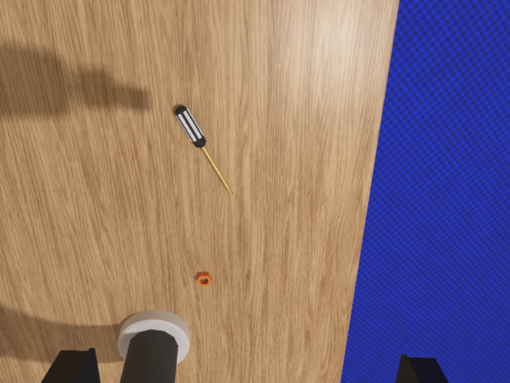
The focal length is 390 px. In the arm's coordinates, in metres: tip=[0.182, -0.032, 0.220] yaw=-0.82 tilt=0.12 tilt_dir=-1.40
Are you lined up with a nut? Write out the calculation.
Nut: at (204, 282)
Where the gripper would land: (223, 114)
Gap right in the picture ~ -0.026 m
Gap up in the picture ~ -0.208 m
Picture right, in the arm's axes = (cos(yaw), sin(yaw)) = (cos(-0.82), sin(-0.82)) = (0.682, -0.731)
Picture up, in the arm's axes = (-sin(yaw), cos(yaw)) = (0.731, 0.682)
Move = gap right * picture right + gap up * picture up = -0.026 * (0.682, -0.731) + (-0.208) * (0.731, 0.682) = (-0.170, -0.123) m
Target = tip + move = (0.182, -0.032) + (-0.170, -0.123) = (0.012, -0.155) m
Distance to move = sqrt((-0.170)**2 + (-0.123)**2) = 0.210 m
Lined up (within 0.02 m)? 0.210 >= 0.02, so no
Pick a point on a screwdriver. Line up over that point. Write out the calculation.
Screwdriver: at (198, 138)
Where the gripper would land: (223, 114)
Gap right in the picture ~ -0.025 m
Gap up in the picture ~ -0.020 m
Picture right, in the arm's axes = (cos(yaw), sin(yaw)) = (cos(-0.82), sin(-0.82)) = (0.682, -0.731)
Picture up, in the arm's axes = (-sin(yaw), cos(yaw)) = (0.731, 0.682)
Move = gap right * picture right + gap up * picture up = -0.025 * (0.682, -0.731) + (-0.020) * (0.731, 0.682) = (-0.032, 0.005) m
Target = tip + move = (0.182, -0.032) + (-0.032, 0.005) = (0.150, -0.027) m
Distance to move = sqrt((-0.032)**2 + 0.005**2) = 0.032 m
Lined up to begin with (within 0.02 m)? 0.032 >= 0.02, so no
